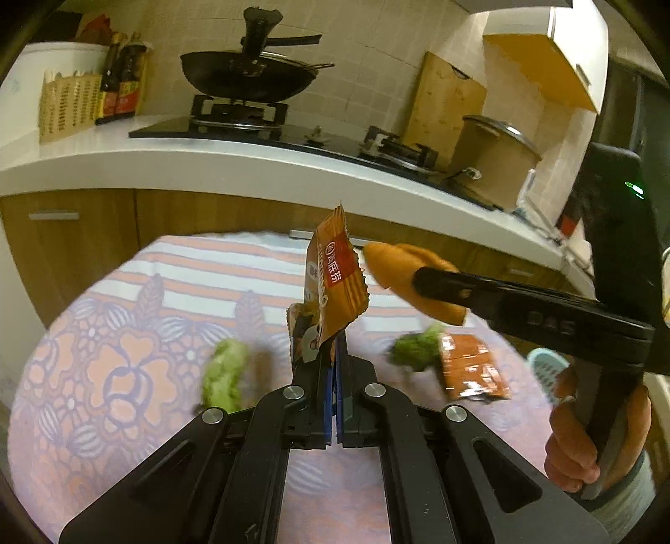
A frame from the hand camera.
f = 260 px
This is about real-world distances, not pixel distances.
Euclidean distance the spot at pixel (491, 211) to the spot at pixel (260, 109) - 57.2 cm.
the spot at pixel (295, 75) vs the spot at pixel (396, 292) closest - The spot at pixel (396, 292).
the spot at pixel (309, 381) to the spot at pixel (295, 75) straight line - 51.4 cm.
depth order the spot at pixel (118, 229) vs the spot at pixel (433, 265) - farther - The spot at pixel (118, 229).
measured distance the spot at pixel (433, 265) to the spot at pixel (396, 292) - 3.2 cm.
